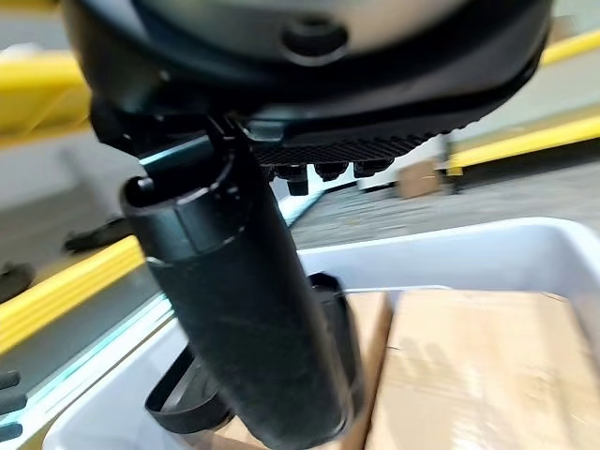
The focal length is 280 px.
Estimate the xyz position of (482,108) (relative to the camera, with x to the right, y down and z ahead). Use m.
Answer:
(0.035, -0.024, 0.055)

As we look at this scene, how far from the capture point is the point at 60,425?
314mm

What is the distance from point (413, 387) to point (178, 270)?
321 mm

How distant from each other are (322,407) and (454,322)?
330 millimetres

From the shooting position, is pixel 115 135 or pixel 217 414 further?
pixel 217 414

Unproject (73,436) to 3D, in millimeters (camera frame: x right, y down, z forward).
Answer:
(-255, 229, 318)

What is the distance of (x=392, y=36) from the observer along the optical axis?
0.044 meters

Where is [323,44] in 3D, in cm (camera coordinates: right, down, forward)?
(0.4, -3.0, 4.5)

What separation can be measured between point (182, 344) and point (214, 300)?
1.501ft

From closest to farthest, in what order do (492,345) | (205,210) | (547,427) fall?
(205,210), (547,427), (492,345)

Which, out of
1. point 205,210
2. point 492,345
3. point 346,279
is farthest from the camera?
point 346,279

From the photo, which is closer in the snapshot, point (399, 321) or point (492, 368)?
point (492, 368)

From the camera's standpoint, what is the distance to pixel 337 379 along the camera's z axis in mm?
90

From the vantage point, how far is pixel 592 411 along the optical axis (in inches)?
8.96

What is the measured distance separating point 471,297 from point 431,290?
51 millimetres

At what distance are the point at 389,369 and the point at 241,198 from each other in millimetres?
337

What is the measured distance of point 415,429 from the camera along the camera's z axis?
262 mm

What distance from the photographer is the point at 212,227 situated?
0.184ft

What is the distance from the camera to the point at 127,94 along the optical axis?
0.168ft

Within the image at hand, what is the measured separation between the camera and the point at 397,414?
28.0cm

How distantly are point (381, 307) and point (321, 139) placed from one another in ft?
1.298

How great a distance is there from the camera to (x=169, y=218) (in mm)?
54

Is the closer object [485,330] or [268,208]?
[268,208]
